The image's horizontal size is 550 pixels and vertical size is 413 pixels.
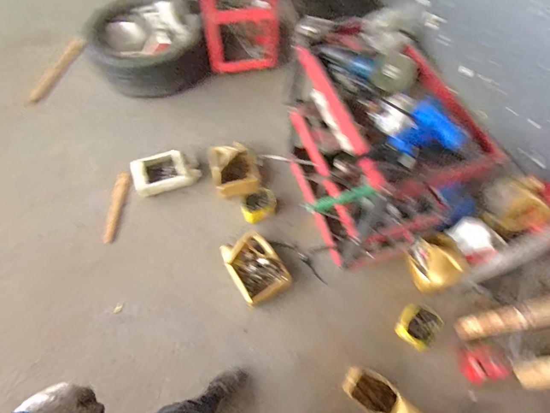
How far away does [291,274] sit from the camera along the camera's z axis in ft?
4.56

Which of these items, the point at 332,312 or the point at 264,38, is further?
the point at 264,38

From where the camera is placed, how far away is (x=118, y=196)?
152.9 centimetres

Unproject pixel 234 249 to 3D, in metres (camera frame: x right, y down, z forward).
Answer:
(-0.177, 0.188, 1.405)

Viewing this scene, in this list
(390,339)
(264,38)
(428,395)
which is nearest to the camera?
(428,395)

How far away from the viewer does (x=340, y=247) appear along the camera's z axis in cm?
129.0

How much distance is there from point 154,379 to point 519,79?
6.884ft

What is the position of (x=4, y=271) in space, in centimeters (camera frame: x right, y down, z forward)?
(-126.7, 30.3, 151.9)

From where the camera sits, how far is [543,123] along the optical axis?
4.972ft

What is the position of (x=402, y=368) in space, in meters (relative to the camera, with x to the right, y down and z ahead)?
(0.498, 0.630, 1.263)

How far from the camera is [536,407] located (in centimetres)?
114.0

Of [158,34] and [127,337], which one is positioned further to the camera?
[158,34]

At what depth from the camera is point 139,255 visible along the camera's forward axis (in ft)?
4.76

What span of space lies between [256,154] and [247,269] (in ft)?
1.99

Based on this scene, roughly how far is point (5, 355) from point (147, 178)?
2.873ft

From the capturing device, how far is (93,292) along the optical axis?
136.4 cm

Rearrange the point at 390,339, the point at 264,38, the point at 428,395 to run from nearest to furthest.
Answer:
1. the point at 428,395
2. the point at 390,339
3. the point at 264,38

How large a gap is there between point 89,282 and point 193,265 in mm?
433

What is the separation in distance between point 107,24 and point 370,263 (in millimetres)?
1824

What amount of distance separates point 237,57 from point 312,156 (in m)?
1.02

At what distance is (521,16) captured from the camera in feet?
5.05

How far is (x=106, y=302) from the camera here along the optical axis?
4.464 ft

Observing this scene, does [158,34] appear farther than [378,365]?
Yes
